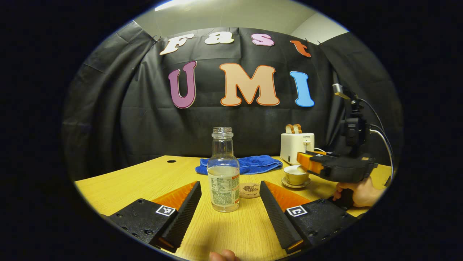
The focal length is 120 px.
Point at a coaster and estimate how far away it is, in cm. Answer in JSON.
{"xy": [250, 189], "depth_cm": 28.6}
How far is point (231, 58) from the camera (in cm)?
58.3
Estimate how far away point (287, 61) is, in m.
0.60
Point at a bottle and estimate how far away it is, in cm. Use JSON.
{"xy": [222, 163], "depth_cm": 18.0}
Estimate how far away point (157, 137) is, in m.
0.62
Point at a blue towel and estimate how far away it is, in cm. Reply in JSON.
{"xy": [254, 164], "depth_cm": 45.5}
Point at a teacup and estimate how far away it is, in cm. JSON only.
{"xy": [296, 177], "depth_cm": 24.6}
